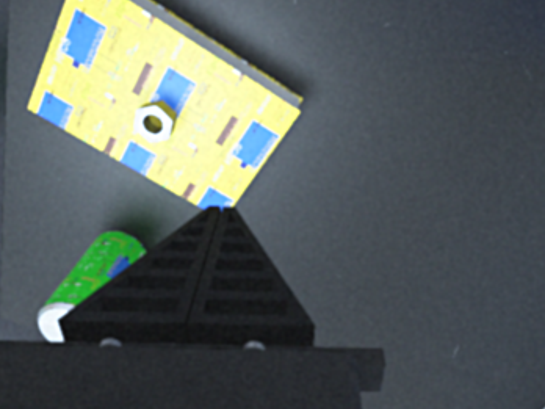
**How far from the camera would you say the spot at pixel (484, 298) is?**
Approximately 52.2 cm.

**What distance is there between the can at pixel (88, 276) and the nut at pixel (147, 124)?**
Looks like 17.8 cm.

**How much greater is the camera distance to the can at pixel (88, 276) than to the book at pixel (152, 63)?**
The gap is 9.2 cm.

